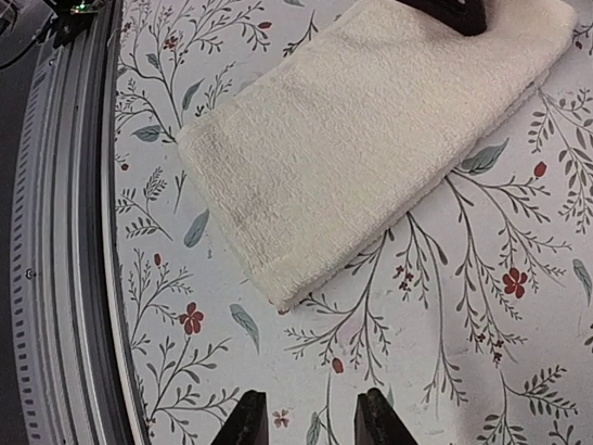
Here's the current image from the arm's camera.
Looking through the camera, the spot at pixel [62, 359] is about 25 cm away.
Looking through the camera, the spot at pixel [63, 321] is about 26 cm away.
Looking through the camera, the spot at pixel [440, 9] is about 18 cm away.
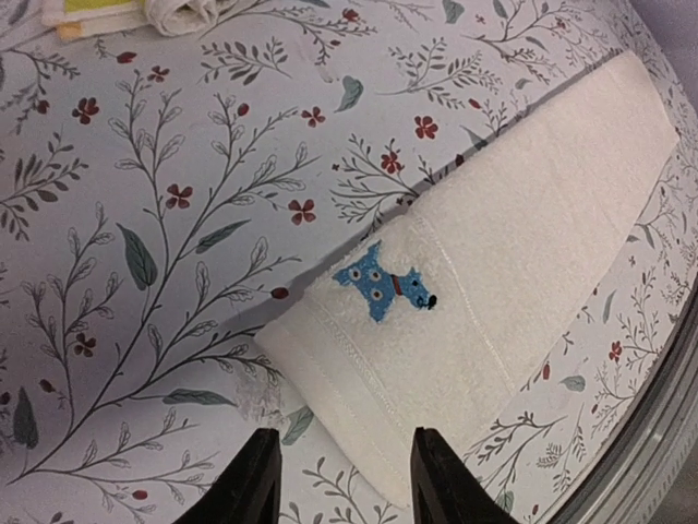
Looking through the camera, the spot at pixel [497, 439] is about 20 cm away.
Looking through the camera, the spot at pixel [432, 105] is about 22 cm away.
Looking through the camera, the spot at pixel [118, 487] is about 14 cm away.
